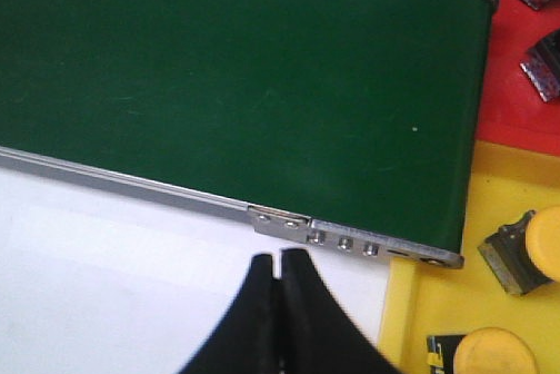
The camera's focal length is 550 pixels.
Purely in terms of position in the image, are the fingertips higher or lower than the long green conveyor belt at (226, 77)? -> lower
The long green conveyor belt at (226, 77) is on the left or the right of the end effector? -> left
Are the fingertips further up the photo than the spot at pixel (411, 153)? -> no
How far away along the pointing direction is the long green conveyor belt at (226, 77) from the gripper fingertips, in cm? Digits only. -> 20.5
